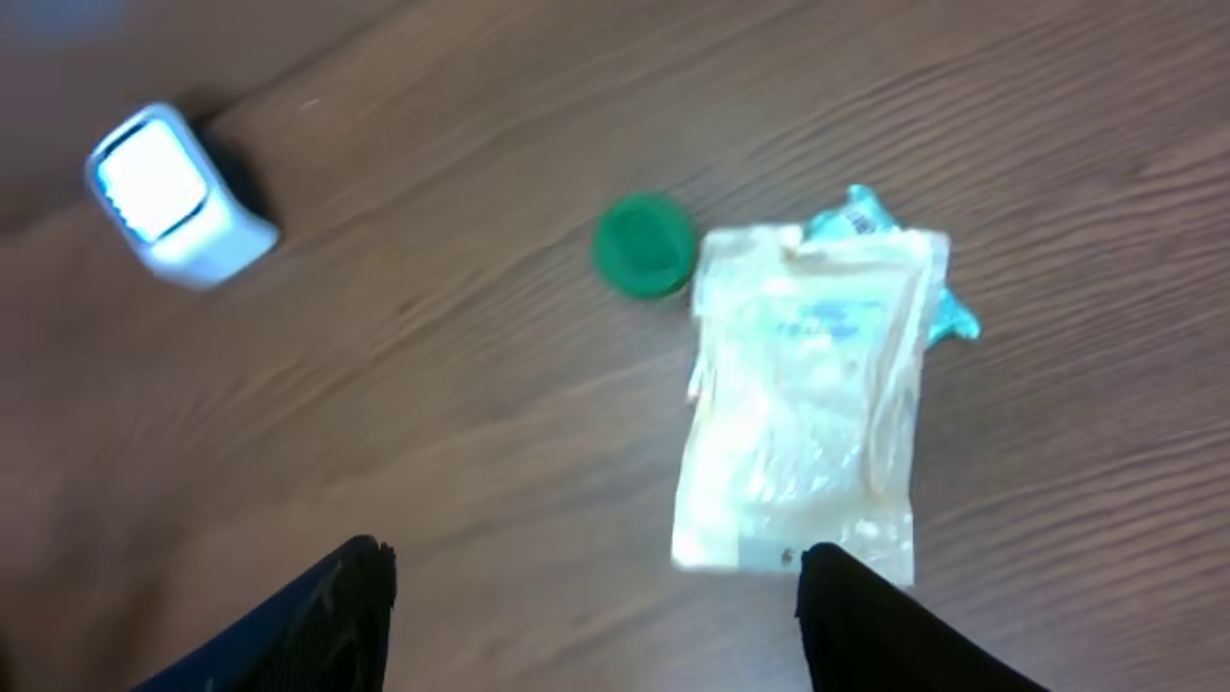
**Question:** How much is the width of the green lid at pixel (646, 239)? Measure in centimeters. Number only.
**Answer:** 6.4

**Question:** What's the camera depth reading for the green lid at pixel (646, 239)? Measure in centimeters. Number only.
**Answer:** 39.1

